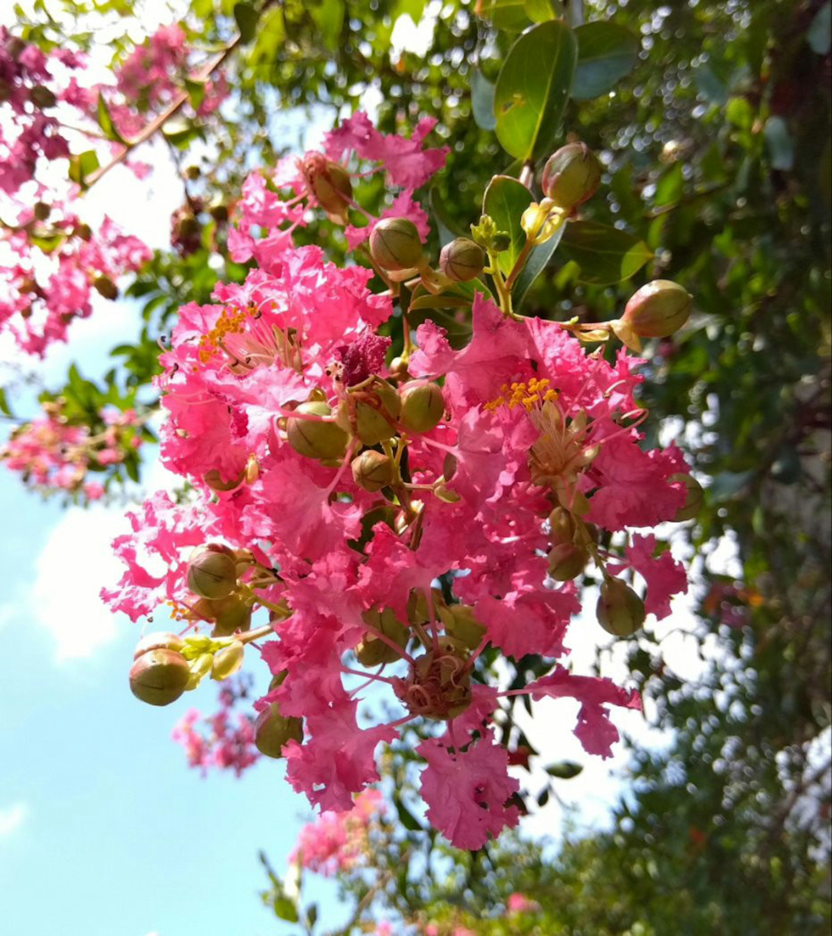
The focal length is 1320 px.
How wide do my fingers need to spread to hold the crape myrtle blossom at x=388, y=517? Roughly is fine. Don't use digits.

nine centimetres

Jaw opening for the seed pod at x=658, y=309? Roughly is fine. Don't use digits.

one centimetre

From this vantage point, how far off is the crape myrtle blossom at x=388, y=517? Roughly is fine. Don't use digits.

twenty-one centimetres

How far is the green leaf at x=533, y=90 from where the picture was taken? Roughly is fine. Don't use digits.

twenty-five centimetres

In three-dimensional space, how far apart are the crape myrtle blossom at x=388, y=517 and the seed pod at x=658, y=309? Roughly is fine. Don't use digits.

six centimetres

